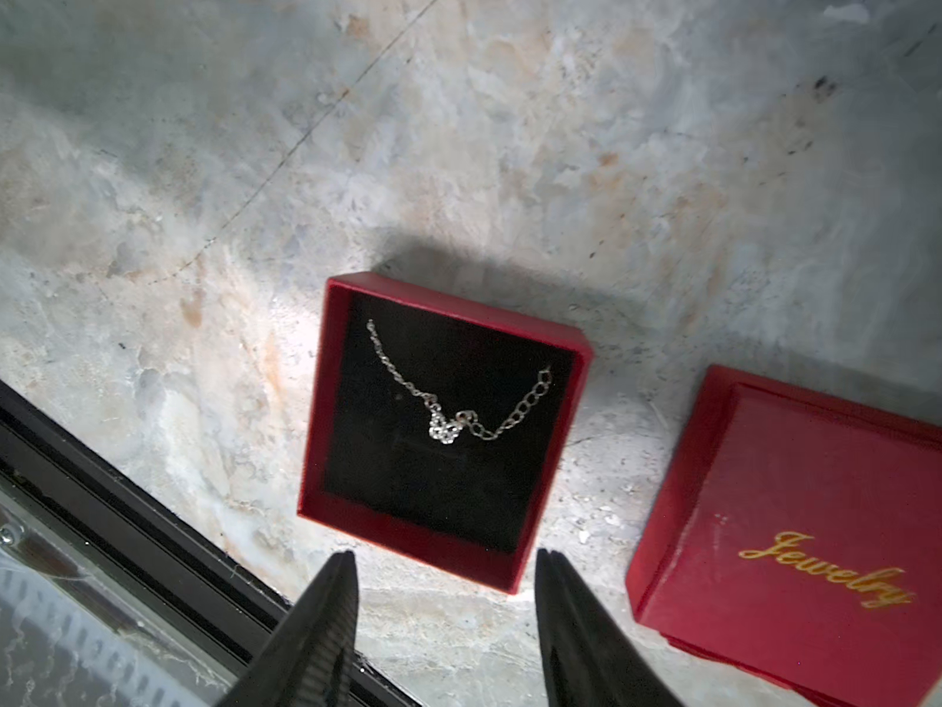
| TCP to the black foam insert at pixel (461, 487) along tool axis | 5.6 centimetres. |
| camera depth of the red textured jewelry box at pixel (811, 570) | 11.9 centimetres. |
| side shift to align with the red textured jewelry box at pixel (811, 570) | Right: 11.1 centimetres. |
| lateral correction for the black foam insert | Right: 0.8 centimetres. |
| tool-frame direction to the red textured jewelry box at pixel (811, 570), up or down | Down. |
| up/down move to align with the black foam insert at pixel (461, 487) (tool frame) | Down: 2.8 centimetres. |
